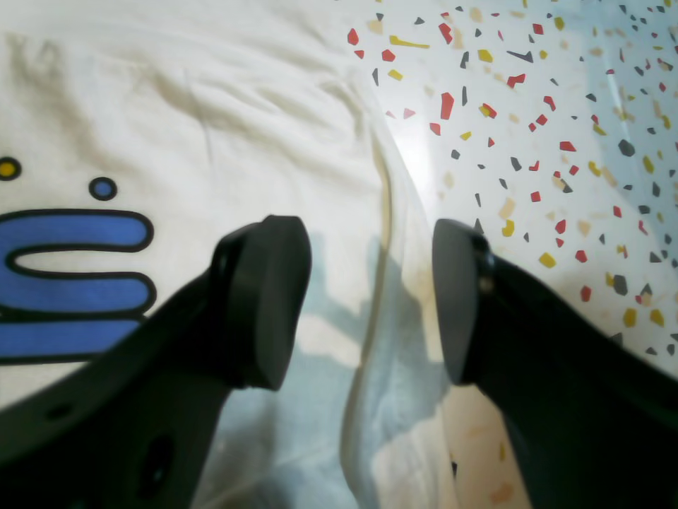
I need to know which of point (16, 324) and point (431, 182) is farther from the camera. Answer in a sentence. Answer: In this photo, of point (16, 324) and point (431, 182), the more distant one is point (431, 182).
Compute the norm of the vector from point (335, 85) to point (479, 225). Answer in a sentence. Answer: The distance separating point (335, 85) and point (479, 225) is roughly 12.4 cm.
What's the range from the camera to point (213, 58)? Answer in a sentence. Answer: Seen from the camera, point (213, 58) lies at a depth of 21.7 cm.
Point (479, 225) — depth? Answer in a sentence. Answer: Measured from the camera, point (479, 225) is 24.1 cm away.
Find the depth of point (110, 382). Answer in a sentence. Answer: Along the camera's viewing axis, point (110, 382) is 6.1 cm out.
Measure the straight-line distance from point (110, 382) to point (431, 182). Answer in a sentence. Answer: Taking depth into account, point (110, 382) and point (431, 182) are 21.1 cm apart.
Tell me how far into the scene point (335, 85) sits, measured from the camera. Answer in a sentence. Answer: The camera is separated from point (335, 85) by 23.6 cm.
